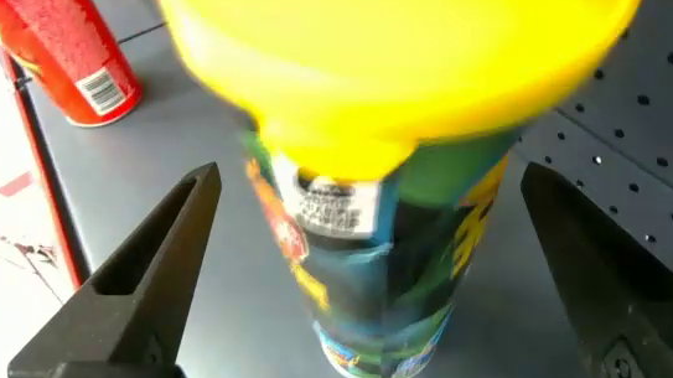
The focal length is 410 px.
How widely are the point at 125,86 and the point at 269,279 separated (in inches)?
8.27

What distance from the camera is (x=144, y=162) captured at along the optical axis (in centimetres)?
31.1

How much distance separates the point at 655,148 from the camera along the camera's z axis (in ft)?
0.685

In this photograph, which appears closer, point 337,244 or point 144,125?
point 337,244

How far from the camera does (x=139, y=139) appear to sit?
326 mm

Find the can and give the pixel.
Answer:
(376,276)

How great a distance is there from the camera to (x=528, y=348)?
0.221m

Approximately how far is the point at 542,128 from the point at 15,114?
0.418 meters

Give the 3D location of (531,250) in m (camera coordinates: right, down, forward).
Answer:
(0.121, 0.039, 0.254)

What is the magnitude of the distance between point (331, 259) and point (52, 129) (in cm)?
34.6

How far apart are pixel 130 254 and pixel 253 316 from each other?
0.160 metres

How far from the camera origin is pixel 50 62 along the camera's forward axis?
11.16 inches

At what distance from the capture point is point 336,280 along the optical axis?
95 millimetres

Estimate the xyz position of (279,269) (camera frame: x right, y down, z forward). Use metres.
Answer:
(-0.035, 0.050, 0.255)

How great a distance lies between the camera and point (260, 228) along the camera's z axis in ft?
0.893

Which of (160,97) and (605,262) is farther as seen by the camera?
(160,97)

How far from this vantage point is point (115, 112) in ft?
1.103

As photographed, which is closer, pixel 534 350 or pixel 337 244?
pixel 337 244
